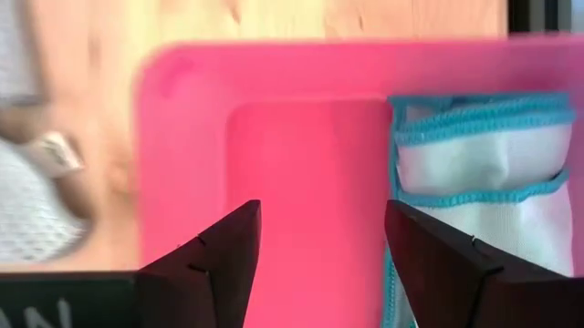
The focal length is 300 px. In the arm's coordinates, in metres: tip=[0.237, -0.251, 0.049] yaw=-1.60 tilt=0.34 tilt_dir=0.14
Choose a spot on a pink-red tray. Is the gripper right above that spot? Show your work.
Pink-red tray: pixel (301, 182)
Going straight down, the gripper lands at: (318, 197)
Error right in the image ≈ -0.010 m
Error up in the image ≈ 0.009 m
Image right, in the arm's axes = (cos(yaw), sin(yaw)) = (cos(-1.60), sin(-1.60)) = (-0.029, -1.000)
Image up, in the arm's axes = (-sin(yaw), cos(yaw)) = (1.000, -0.029)
Move = error right × image right + error up × image up = -0.010 × (-0.029, -1.000) + 0.009 × (1.000, -0.029) = (0.009, 0.010) m
Target = tip + move = (0.237, -0.251) + (0.009, 0.010) = (0.246, -0.241) m
Length of the move = √(0.009² + 0.010²) = 0.013 m
Lined up (within 0.02 m)? 0.013 < 0.02, so yes
